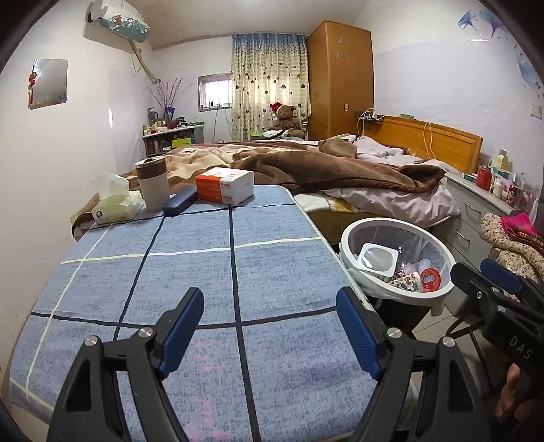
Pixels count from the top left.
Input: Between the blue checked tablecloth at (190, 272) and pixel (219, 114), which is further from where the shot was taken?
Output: pixel (219, 114)
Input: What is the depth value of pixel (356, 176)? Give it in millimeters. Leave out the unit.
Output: 754
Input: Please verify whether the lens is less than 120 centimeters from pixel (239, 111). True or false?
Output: false
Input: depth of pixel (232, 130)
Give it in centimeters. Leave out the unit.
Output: 251.7
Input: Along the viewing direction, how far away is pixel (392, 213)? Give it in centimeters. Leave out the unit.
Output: 73.8
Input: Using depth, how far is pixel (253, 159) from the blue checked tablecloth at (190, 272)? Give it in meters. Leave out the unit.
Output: 0.714
